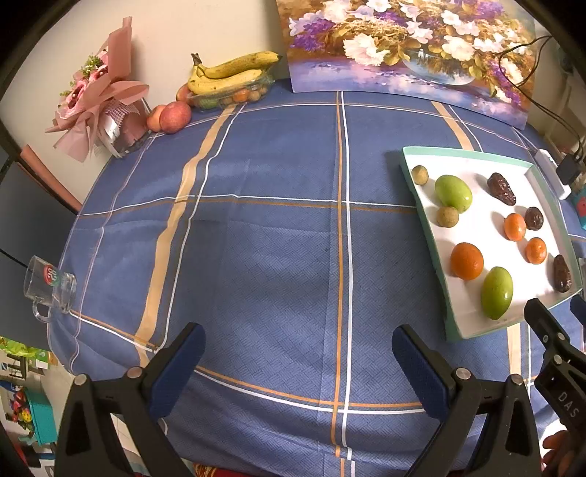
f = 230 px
The surface at (386, 94) is how far from the camera? (Unit: m) Just the number.
Answer:
0.329
Could you estimate how far the surface at (228, 90) is from the camera? (Unit: m) Just the number.
Answer:
0.341
Do you think the surface at (229, 156) or the surface at (315, 447) is closer to the camera?
Answer:
surface at (315, 447)
What is the depth value of the surface at (167, 202)? (Unit: m) Just the number.
Answer:
0.287
